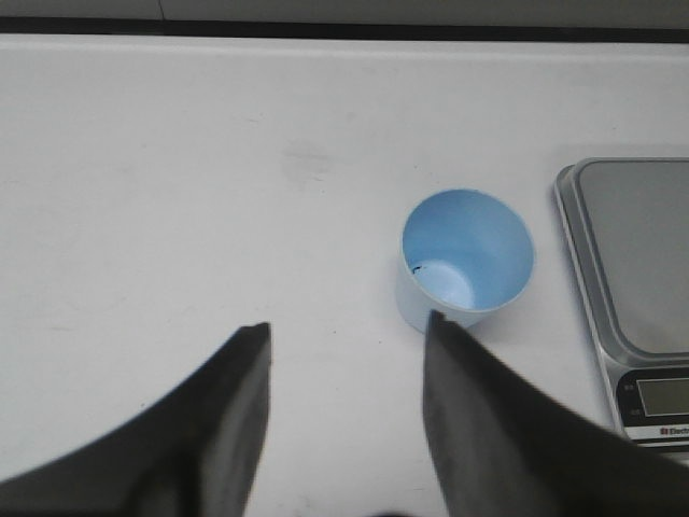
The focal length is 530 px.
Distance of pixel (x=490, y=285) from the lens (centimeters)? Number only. 34.9
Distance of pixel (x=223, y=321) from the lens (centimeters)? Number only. 34.7
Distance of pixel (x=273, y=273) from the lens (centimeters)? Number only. 36.5
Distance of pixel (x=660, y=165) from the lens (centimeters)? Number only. 38.2
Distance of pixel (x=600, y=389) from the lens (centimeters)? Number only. 34.3
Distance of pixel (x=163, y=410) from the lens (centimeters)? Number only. 8.0
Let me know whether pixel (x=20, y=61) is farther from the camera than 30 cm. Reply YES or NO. YES
